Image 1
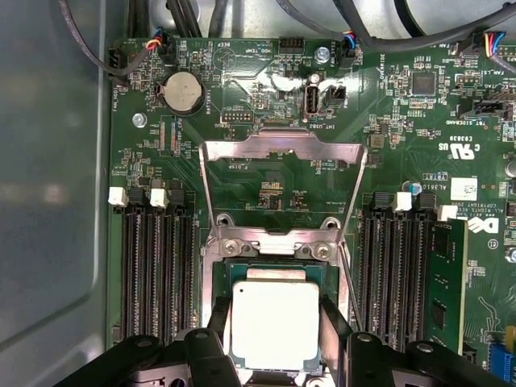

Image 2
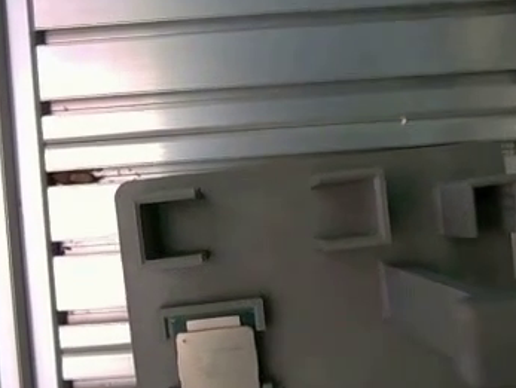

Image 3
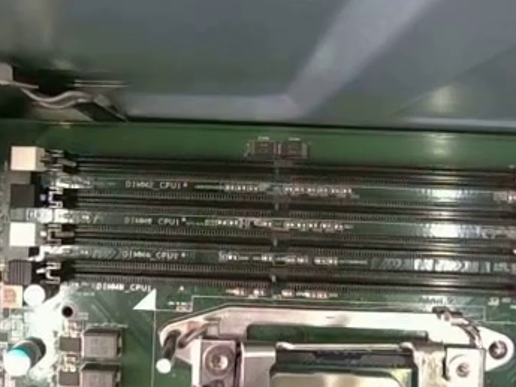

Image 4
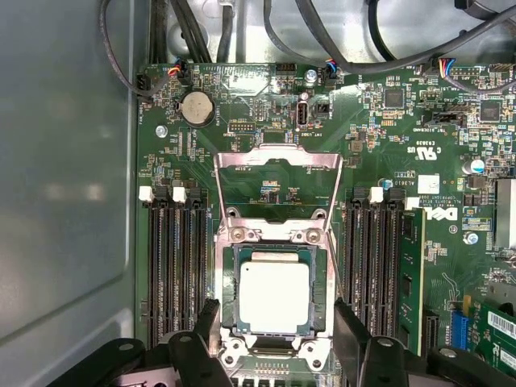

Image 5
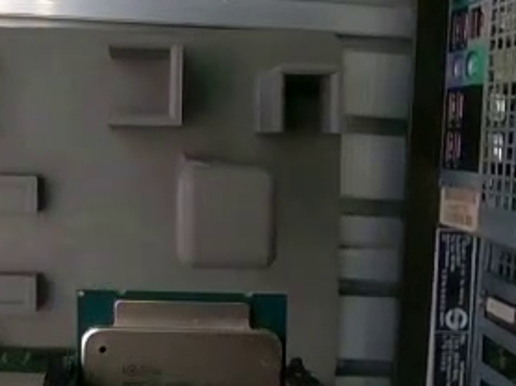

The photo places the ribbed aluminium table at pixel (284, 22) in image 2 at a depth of 34 centimetres.
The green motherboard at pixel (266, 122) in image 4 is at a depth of 20 centimetres.
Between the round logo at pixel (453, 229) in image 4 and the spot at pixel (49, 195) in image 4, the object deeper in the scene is the round logo at pixel (453, 229) in image 4.
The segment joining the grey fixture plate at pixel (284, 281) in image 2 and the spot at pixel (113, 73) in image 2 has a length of 15 centimetres.
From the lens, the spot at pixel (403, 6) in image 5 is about 37 centimetres away.
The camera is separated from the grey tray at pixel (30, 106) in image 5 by 34 centimetres.
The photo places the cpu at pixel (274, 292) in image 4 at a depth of 20 centimetres.
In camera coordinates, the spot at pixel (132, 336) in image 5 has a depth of 15 centimetres.
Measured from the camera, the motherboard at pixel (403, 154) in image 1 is 16 centimetres away.
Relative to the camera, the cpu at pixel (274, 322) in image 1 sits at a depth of 15 centimetres.
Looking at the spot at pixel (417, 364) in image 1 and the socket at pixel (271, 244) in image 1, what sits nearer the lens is the spot at pixel (417, 364) in image 1.
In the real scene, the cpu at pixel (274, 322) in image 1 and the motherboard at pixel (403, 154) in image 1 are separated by 11 centimetres, point to point.
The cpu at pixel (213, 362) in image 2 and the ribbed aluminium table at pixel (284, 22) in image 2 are 19 centimetres apart.
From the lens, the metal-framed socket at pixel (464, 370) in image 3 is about 17 centimetres away.
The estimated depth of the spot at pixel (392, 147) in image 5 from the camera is 37 centimetres.
